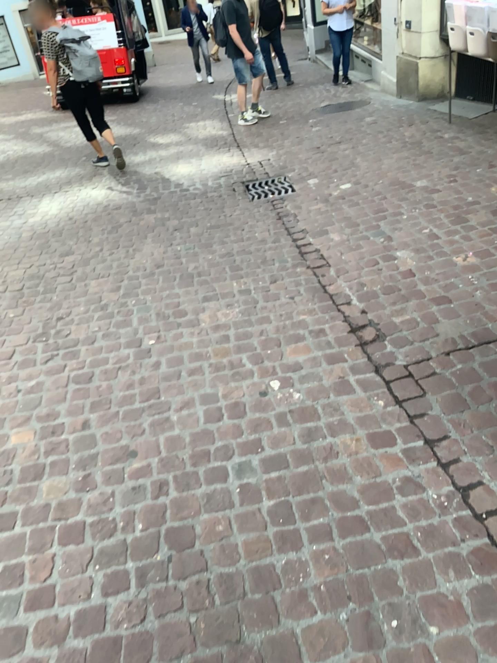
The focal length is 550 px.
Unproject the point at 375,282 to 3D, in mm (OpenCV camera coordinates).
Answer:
(674, -221, 2916)

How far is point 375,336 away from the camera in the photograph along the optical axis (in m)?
2.50

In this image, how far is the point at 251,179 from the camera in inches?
185

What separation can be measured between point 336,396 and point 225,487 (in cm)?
60

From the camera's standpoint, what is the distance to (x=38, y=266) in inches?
142

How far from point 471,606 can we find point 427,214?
2549 mm

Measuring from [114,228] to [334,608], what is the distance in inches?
126

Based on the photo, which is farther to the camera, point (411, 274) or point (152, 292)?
point (152, 292)

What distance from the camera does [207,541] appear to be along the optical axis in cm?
169

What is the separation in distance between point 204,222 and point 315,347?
1.79 meters

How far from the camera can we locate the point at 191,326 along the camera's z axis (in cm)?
277

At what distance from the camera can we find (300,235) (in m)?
3.57

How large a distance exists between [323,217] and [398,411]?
6.51 feet

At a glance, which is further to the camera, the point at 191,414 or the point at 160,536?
the point at 191,414

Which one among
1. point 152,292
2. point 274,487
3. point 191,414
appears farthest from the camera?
point 152,292

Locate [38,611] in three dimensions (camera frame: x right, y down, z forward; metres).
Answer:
(-0.59, 0.81, 1.56)

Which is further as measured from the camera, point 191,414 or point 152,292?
point 152,292

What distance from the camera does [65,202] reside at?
4.80m

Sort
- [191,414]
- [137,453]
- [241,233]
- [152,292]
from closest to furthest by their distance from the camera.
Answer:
[137,453]
[191,414]
[152,292]
[241,233]

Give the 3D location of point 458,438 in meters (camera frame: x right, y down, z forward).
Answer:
(0.73, 0.39, 1.92)

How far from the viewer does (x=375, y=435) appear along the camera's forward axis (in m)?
1.99

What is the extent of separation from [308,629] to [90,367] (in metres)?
1.54

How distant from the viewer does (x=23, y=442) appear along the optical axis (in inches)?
84.8
